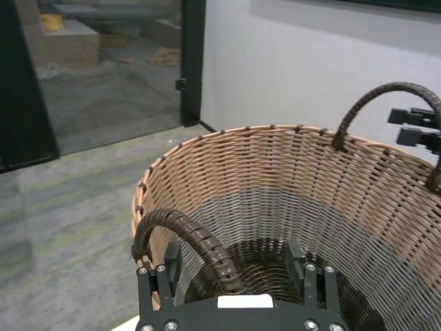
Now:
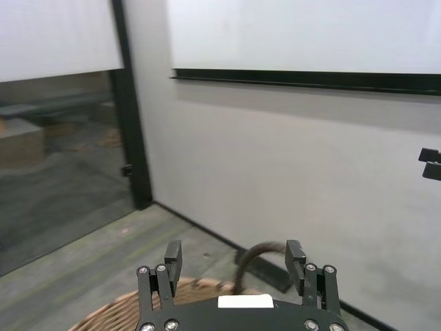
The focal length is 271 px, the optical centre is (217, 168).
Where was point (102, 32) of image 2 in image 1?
out of view
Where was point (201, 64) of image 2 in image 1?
out of view
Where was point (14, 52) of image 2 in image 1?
out of view
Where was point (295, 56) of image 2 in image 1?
out of view
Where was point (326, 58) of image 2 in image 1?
out of view
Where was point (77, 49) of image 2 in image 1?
out of view
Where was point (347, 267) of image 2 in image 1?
hidden
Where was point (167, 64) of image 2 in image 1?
out of view
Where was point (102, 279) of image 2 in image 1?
[49, 210]
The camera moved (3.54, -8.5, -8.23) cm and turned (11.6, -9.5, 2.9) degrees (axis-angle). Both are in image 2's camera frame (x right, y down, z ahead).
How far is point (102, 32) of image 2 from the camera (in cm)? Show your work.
Same point in image 1: out of view, so can't triangulate
Depth by eye ≈ 149.9 cm
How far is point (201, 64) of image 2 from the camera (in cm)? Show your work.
Same point in image 1: out of view, so can't triangulate
Depth by eye ≈ 132.5 cm
